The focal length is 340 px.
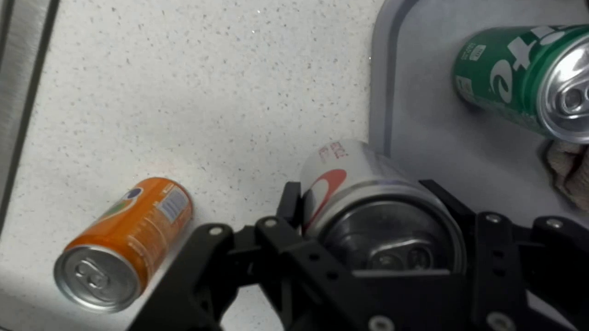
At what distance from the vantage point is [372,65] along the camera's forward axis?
24.6 cm

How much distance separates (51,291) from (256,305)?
21.6 centimetres

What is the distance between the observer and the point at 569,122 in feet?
0.537

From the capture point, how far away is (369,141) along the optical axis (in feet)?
0.885

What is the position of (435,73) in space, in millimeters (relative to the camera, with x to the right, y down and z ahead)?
(106, -68, 257)

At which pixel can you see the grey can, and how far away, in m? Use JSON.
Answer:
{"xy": [382, 202], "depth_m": 0.126}

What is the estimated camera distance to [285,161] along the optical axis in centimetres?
29.0

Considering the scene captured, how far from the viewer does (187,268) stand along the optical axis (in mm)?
97

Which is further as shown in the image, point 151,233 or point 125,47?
point 125,47

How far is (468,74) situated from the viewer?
227mm

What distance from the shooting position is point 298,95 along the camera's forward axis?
10.61 inches

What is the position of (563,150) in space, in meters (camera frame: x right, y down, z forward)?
(0.206, -0.009, 0.260)

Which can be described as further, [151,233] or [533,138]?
[533,138]

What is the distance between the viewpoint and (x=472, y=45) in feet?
0.765

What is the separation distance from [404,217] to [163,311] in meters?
0.086

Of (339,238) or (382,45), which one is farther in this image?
(382,45)

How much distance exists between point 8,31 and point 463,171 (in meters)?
0.378

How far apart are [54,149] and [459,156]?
34.8 cm
